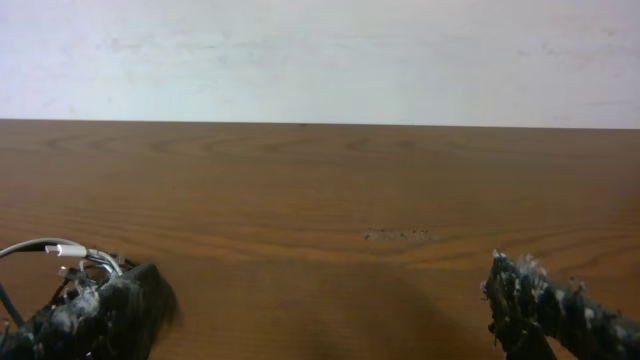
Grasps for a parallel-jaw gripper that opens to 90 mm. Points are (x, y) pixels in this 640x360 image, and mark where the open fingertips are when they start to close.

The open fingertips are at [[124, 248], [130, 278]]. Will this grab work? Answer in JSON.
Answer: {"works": false, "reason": "misses"}

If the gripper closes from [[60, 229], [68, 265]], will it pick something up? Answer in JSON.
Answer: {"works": false, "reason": "misses"}

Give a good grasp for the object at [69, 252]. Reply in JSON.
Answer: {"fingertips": [[86, 263], [86, 290]]}

